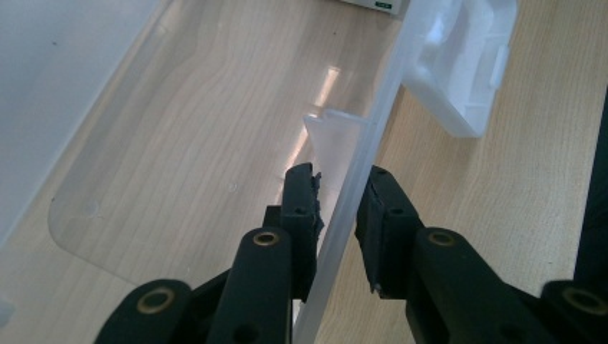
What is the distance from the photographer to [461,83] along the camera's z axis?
130 millimetres

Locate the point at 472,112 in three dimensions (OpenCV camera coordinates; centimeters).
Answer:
(7.1, -2.5, 13.0)

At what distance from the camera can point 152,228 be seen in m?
0.186

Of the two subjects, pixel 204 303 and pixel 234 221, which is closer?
pixel 204 303

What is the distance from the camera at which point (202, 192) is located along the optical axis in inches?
7.42

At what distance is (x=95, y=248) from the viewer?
0.186 meters

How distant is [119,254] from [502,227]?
0.709 ft

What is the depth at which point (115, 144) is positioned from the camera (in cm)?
20.4

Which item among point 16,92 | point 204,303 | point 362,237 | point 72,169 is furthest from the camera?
point 16,92

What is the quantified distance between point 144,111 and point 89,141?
1.63 inches

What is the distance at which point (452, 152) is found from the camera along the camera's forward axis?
0.177 m

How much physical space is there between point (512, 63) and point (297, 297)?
19.5 cm

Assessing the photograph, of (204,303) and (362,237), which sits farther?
(362,237)

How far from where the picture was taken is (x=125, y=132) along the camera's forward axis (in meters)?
0.205

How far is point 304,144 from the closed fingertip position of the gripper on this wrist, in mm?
81

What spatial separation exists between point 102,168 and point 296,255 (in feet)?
0.586

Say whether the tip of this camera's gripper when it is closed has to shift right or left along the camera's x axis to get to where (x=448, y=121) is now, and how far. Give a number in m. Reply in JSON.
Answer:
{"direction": "right", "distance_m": 0.045}

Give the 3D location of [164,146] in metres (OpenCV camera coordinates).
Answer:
(-0.090, -0.016, 0.199)

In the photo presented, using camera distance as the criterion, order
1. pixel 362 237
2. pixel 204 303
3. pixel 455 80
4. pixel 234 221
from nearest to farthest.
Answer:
pixel 204 303
pixel 362 237
pixel 455 80
pixel 234 221

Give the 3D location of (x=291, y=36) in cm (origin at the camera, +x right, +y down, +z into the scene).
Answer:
(-0.9, -9.2, 21.1)

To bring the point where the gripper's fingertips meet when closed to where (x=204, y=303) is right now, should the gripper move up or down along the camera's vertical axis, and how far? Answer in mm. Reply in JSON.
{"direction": "down", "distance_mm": 20}

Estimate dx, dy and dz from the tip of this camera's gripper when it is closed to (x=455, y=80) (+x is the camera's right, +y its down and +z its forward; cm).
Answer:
(5.3, -4.5, 1.4)

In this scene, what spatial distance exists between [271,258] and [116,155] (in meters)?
0.180

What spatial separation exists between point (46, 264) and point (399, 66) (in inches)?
8.83

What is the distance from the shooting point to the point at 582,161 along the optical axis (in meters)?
0.167

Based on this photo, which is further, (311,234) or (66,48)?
(66,48)

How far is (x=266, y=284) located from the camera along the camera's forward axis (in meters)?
0.059
